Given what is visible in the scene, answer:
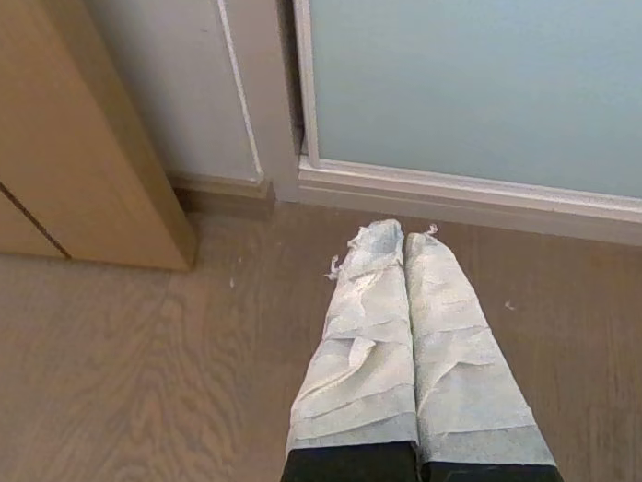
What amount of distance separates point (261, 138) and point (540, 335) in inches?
15.65

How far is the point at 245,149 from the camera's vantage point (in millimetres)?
676

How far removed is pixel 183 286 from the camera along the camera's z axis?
71.6 centimetres

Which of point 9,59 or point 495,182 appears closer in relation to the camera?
point 9,59

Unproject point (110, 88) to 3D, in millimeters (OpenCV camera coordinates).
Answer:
(-160, -116, 471)

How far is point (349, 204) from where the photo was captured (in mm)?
775

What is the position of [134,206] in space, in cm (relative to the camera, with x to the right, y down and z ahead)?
(-17.8, -3.2, 58.2)

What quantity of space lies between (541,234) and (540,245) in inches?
0.63

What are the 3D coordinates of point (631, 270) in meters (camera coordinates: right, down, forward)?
(0.390, 0.037, 0.742)

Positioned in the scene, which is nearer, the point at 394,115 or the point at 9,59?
the point at 9,59

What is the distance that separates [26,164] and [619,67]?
529 mm

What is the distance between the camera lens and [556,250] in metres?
0.755

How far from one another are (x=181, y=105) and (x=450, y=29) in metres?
0.271

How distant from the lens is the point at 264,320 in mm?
699

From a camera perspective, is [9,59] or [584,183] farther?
[584,183]

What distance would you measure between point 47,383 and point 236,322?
0.211 meters

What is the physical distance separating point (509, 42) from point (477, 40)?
28 mm

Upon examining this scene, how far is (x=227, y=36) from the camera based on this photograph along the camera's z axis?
0.536m

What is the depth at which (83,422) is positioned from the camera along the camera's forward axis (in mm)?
630

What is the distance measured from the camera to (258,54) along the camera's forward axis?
0.553m

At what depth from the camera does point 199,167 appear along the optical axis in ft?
2.333
